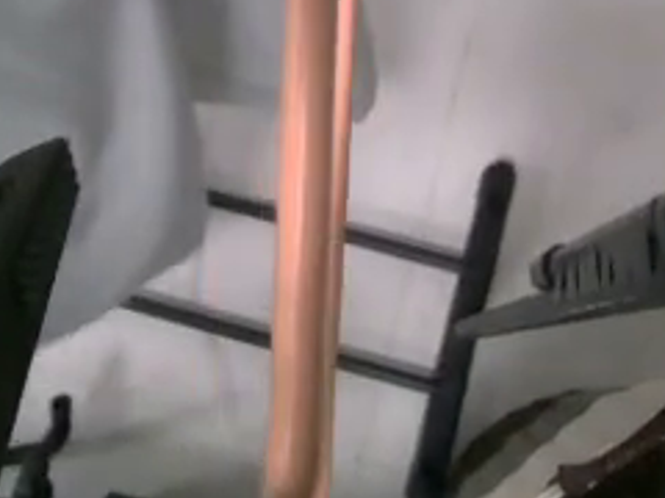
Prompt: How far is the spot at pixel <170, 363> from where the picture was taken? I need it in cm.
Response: Approx. 106.7cm.

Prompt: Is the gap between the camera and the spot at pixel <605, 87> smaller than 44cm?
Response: No.

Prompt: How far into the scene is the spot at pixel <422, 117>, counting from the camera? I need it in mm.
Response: Approx. 1081mm.

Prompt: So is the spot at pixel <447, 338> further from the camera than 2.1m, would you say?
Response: No.

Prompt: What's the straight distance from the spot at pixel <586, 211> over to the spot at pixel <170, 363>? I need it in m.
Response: Approx. 0.526m.

